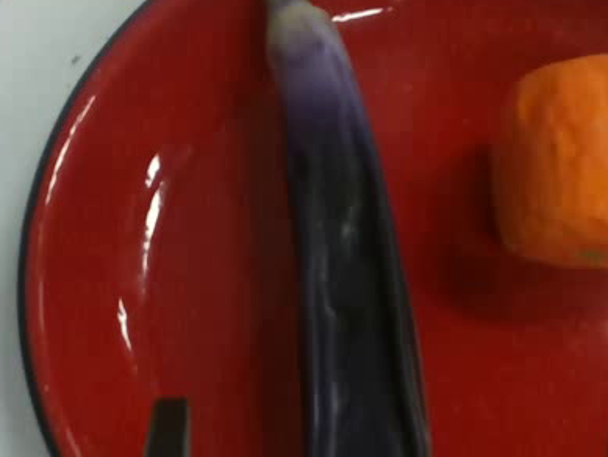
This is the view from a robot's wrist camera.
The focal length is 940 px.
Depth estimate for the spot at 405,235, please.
The spot at 405,235 sits about 304 millimetres away.
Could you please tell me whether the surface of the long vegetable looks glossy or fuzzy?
Smooth and glossy
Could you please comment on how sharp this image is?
The image is somewhat soft and blurry, with little fine detail.
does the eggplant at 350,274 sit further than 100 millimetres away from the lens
yep
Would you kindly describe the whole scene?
A long, dark purple eggplant lies on a shiny red plate with a dark rim. To its right is a rounded orange object, partly cut off by the edge of the photo. The plate rests on a pale surface, and a small dark shape, probably part of the gripper, shows at the bottom edge.
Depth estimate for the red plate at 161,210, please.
Looks like 309 millimetres.
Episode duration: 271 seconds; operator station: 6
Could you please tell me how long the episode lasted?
271 seconds
